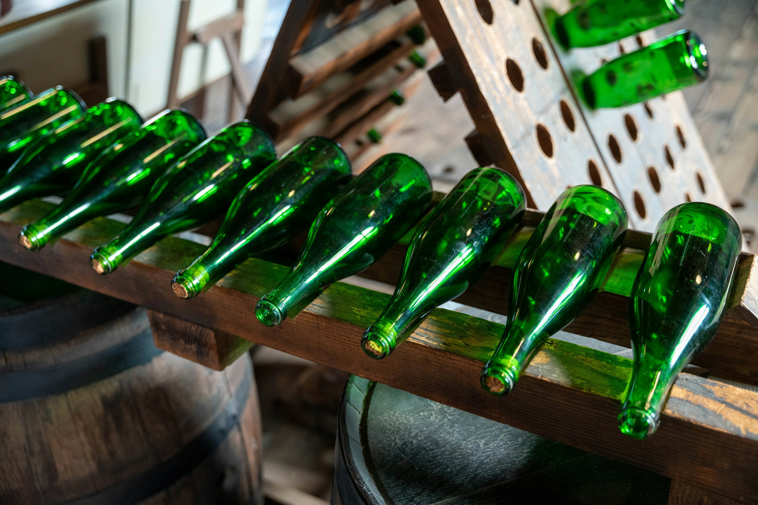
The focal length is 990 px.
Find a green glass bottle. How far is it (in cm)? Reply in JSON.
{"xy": [675, 304], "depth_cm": 91.2}
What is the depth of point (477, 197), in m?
1.030
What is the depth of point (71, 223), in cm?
114.3
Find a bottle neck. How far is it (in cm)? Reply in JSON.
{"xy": [646, 397], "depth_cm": 86.5}
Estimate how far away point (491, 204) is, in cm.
103.1
